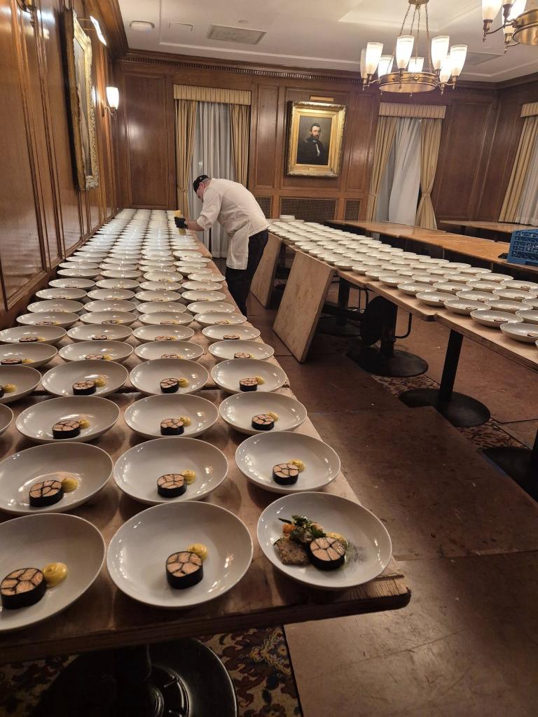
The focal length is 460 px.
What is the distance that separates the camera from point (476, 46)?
6.34m

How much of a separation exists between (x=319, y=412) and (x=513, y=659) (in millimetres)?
1740

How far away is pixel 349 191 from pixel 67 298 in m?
7.47

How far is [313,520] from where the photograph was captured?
0.89 meters

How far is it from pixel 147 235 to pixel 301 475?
3.58 meters

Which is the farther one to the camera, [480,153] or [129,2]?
[480,153]

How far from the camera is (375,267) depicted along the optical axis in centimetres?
319

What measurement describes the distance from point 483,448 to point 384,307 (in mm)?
1456

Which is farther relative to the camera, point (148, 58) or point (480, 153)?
point (480, 153)

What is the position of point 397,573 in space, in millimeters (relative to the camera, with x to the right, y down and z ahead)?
(232, 387, 822)

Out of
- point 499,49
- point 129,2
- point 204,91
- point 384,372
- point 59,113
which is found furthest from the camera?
point 204,91

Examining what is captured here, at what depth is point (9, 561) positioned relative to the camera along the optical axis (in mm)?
758

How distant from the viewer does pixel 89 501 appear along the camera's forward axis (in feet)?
3.00

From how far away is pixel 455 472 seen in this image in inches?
93.7

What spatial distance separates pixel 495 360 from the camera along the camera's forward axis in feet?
13.4

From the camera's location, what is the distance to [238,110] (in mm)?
7840

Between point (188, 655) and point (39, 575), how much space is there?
36.5 inches

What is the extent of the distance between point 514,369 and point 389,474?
221 cm

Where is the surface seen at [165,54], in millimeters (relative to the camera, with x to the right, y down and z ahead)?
(-1632, -4809, 7195)

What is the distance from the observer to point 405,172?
920 cm

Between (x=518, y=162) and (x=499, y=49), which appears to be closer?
(x=499, y=49)

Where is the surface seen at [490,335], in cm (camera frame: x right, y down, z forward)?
(92, -10, 190)

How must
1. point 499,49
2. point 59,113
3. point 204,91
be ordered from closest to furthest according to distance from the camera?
point 59,113 < point 499,49 < point 204,91
